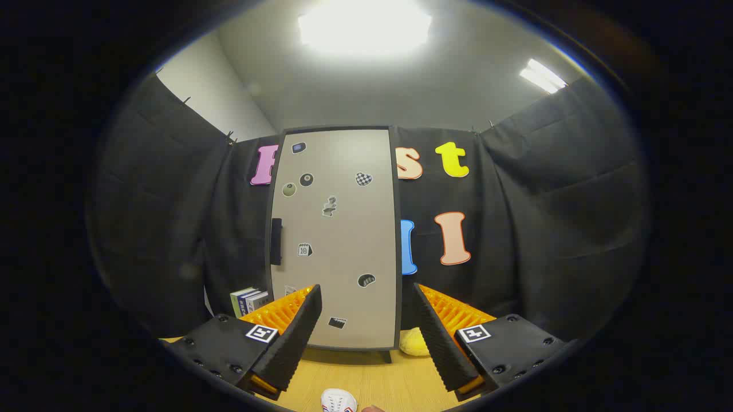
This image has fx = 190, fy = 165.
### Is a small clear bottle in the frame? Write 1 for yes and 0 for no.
0

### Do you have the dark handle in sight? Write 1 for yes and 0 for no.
1

